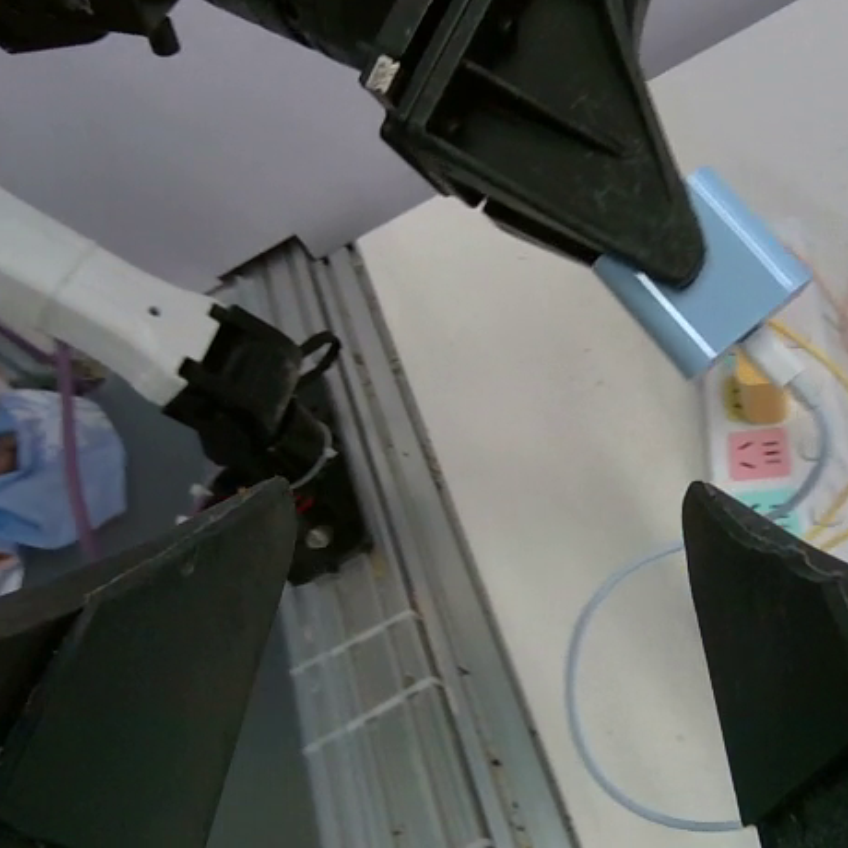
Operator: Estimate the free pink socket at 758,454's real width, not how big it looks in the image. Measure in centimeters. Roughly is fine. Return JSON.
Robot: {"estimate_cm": 3}
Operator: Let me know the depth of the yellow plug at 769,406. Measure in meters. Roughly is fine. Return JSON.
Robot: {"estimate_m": 0.42}
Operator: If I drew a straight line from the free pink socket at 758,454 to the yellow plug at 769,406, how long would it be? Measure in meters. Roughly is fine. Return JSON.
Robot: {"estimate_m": 0.03}
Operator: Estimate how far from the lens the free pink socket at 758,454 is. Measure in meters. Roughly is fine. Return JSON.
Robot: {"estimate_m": 0.42}
